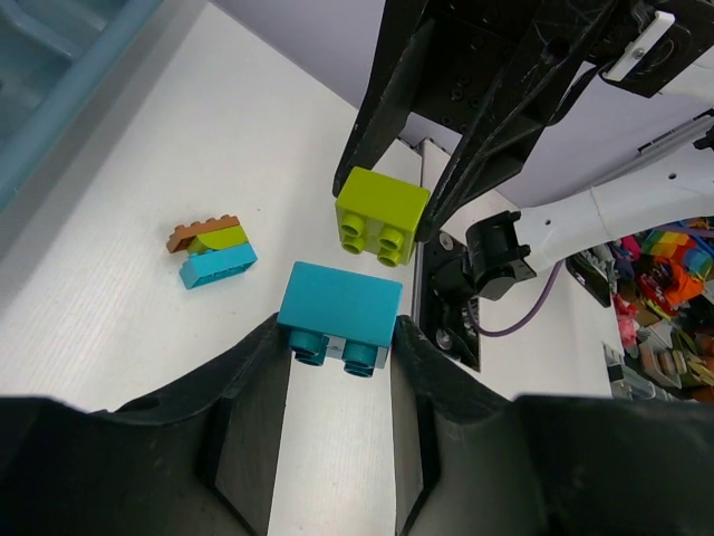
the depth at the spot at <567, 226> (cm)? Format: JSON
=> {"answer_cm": 46.5}
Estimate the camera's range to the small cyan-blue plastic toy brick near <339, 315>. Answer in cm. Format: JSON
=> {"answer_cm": 11.8}
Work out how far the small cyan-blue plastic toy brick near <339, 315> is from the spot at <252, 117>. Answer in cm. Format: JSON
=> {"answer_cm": 47.3}
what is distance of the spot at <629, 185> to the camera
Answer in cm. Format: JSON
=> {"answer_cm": 43.7}
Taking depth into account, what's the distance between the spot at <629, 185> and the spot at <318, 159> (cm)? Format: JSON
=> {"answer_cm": 35.8}
